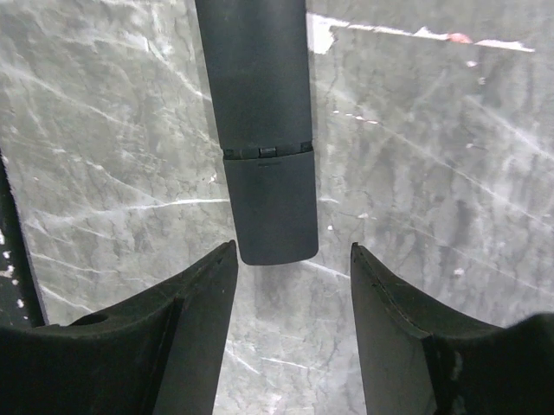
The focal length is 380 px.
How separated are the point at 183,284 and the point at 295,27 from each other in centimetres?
9.6

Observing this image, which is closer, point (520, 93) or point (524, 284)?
point (520, 93)

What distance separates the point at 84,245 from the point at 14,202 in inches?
1.39

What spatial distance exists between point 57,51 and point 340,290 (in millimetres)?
169

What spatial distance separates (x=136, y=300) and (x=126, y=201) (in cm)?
9.8

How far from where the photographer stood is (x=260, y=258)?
181mm

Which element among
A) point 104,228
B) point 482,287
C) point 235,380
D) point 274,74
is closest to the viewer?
point 274,74

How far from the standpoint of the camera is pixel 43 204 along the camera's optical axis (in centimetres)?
18.1

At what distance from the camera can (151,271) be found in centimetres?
20.0

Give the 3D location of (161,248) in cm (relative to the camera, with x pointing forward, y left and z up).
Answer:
(19.3, 5.7, -2.1)

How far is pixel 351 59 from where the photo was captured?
0.148m

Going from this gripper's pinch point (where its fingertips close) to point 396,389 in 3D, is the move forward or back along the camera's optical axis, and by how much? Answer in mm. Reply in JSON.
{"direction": "back", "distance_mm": 79}

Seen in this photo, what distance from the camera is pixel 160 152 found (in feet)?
0.552

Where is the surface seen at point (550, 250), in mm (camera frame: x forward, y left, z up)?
(195, -151, -24)

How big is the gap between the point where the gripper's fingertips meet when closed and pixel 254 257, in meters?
0.036

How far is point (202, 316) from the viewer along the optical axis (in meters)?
0.102

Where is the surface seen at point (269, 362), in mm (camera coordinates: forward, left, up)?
(236, 4, -97)

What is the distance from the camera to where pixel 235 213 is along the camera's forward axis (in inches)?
6.71

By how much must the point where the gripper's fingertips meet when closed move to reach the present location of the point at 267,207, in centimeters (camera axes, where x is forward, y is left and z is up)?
(1.8, 1.0, 1.8)

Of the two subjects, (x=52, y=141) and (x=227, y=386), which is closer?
(x=52, y=141)

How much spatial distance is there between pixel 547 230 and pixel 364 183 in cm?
10.6

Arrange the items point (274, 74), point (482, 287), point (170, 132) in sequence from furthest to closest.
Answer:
1. point (482, 287)
2. point (170, 132)
3. point (274, 74)

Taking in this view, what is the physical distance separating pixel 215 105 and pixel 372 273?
8.7 centimetres

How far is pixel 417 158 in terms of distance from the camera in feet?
0.554

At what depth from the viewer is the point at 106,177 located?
0.572ft

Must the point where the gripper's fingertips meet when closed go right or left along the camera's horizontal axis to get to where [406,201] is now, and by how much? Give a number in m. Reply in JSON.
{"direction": "right", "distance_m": 0.058}

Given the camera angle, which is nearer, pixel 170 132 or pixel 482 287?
pixel 170 132
